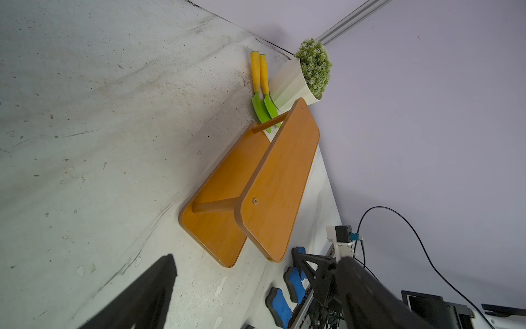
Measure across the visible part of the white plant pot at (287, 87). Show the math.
True size ≈ 11.4 cm
Opposite edges: (270, 97), (304, 80)
Size in the image = √((304 − 270)² + (97 − 80)²) = 38 px
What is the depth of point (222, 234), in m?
0.333
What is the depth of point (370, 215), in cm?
71.6
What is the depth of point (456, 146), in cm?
54.2
